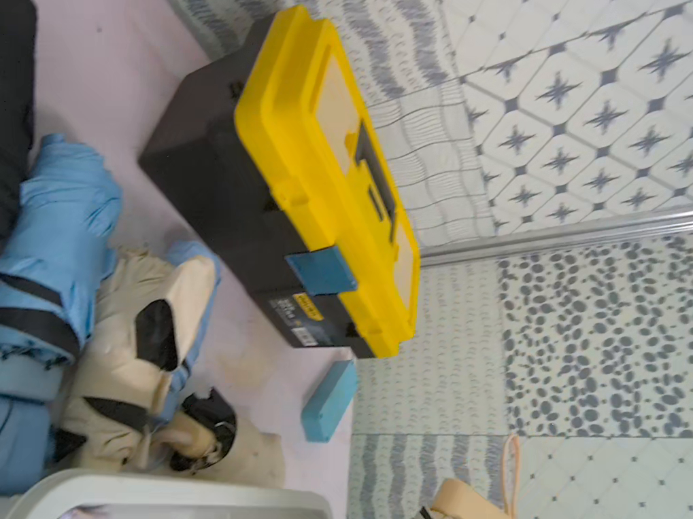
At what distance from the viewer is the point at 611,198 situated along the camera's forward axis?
0.81m

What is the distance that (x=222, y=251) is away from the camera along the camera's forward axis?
1.656 feet

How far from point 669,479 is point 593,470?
0.09 m

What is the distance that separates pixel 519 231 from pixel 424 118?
342 mm

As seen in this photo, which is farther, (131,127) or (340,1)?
(340,1)

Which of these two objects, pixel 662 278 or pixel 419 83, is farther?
pixel 662 278

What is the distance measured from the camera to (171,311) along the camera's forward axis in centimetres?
30.9

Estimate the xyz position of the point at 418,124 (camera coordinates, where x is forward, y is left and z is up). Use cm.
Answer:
(69.5, -10.1, 18.0)

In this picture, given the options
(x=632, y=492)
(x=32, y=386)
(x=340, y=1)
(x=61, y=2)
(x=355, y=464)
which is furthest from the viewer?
(x=355, y=464)

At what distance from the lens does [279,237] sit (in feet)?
1.48

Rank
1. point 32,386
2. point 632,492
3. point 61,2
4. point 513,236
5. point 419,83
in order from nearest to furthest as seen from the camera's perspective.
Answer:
point 32,386 < point 61,2 < point 419,83 < point 632,492 < point 513,236

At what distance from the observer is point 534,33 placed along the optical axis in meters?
0.57

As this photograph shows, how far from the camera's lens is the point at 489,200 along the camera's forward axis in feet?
2.75

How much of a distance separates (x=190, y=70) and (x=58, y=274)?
0.32 m

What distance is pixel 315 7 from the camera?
55.3 cm

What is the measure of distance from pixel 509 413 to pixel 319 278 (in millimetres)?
495

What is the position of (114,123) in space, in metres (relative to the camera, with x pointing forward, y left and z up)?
(0.416, 0.214, 0.115)

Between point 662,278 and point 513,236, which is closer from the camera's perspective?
point 662,278

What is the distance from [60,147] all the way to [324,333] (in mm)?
367

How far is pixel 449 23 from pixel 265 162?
31.8cm

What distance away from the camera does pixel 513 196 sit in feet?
2.70

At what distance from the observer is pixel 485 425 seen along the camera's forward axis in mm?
800

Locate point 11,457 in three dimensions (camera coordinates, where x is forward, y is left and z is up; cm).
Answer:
(26.1, 20.9, -11.5)
